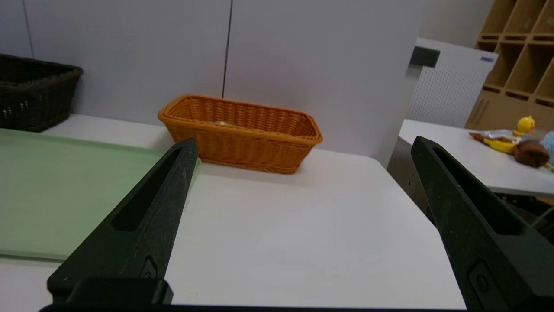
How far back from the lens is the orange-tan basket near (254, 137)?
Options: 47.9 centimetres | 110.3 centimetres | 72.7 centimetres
47.9 centimetres
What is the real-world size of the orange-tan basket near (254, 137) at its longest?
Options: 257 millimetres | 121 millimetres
257 millimetres
